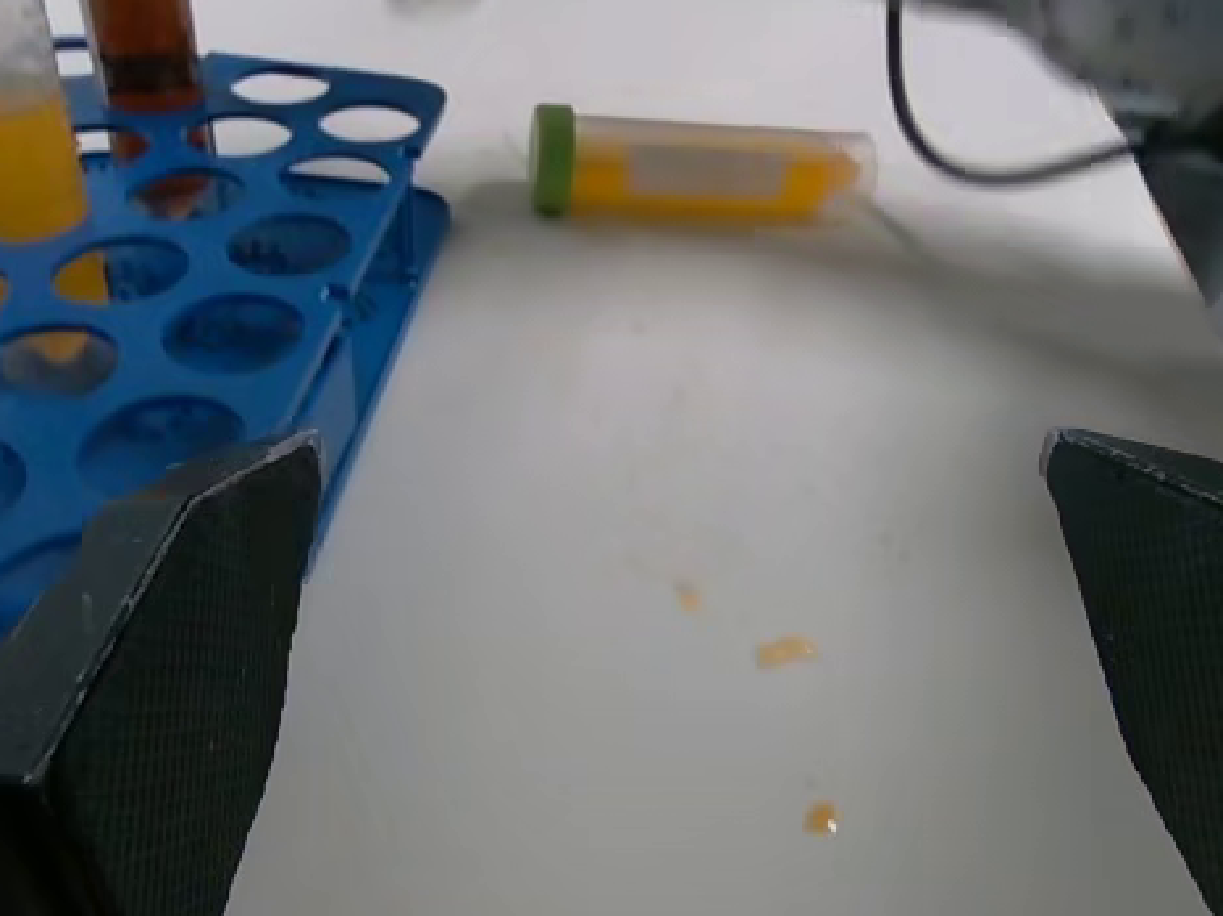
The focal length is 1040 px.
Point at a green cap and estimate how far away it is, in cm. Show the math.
Position in the image: (553, 161)
Edges: (552, 106), (552, 214)
Size in the image = 214 - 106 = 108 px
Actual size: about 3.5 cm
Distance = focal length * actual size / size in the image = 1040 * 3.5 / 108 = 33.7 cm
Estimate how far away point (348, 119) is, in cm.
35.3
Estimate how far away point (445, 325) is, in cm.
29.4
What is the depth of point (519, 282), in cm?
31.5
